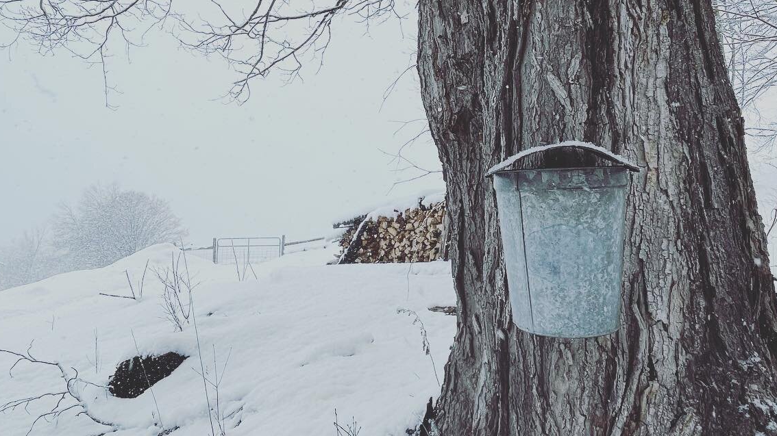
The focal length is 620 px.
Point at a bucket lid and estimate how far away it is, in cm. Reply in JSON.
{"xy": [563, 146], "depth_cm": 117.9}
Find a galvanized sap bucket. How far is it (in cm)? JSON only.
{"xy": [563, 239], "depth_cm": 112.3}
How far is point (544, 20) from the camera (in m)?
1.358
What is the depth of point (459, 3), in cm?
149.0
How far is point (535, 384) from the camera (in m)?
1.351
